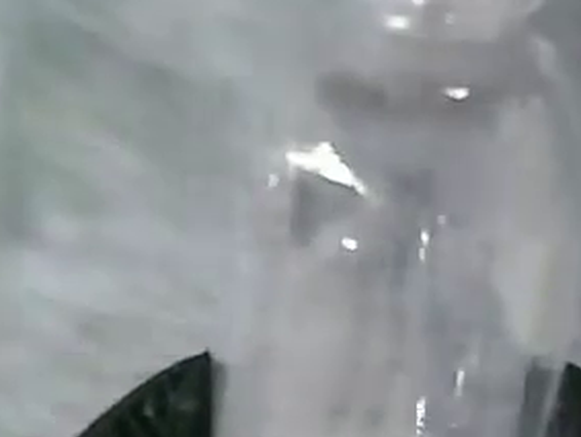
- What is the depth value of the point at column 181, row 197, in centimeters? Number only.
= 13.0
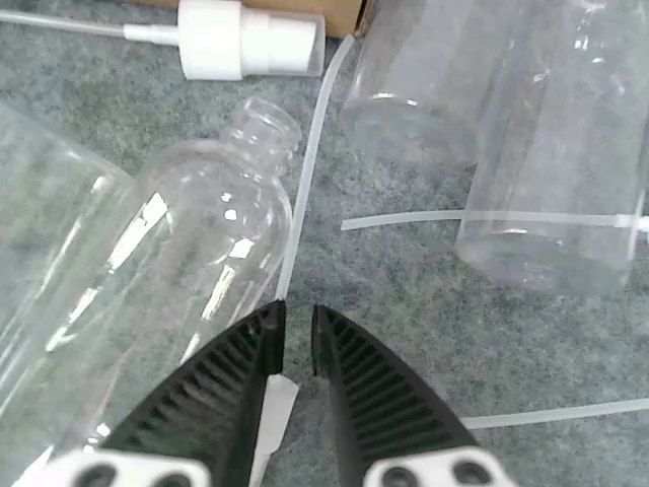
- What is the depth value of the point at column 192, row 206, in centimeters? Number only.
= 14.1
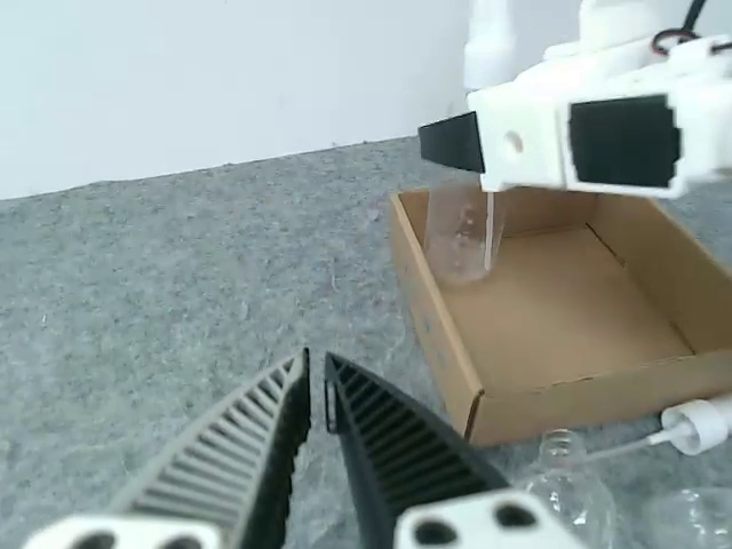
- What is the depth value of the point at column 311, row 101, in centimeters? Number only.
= 58.6
